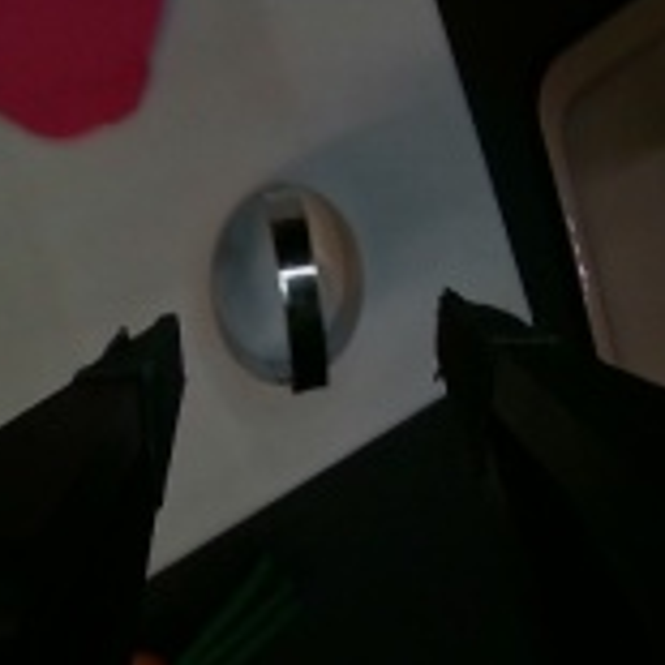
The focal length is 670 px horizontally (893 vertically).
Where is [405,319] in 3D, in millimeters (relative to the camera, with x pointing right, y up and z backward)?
(30, 4, -284)

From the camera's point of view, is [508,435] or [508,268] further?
[508,268]

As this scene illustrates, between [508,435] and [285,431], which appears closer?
[508,435]

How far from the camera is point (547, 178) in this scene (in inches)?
11.41

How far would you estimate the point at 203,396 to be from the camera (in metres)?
0.273

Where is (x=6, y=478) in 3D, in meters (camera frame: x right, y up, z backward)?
(-0.041, -0.014, -0.083)

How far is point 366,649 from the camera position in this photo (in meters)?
0.296

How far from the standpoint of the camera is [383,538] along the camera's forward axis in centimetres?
29.3

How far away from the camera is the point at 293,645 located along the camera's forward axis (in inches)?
11.41

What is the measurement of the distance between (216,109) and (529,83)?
13.2 centimetres

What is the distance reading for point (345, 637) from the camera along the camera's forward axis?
29.4 centimetres

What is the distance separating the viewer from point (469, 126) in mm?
280

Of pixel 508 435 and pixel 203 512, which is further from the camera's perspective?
pixel 203 512

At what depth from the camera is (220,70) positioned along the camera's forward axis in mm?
258

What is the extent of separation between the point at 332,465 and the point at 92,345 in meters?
0.105

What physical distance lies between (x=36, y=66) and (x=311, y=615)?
200 mm

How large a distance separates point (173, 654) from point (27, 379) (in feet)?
0.340

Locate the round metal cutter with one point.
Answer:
[285, 285]
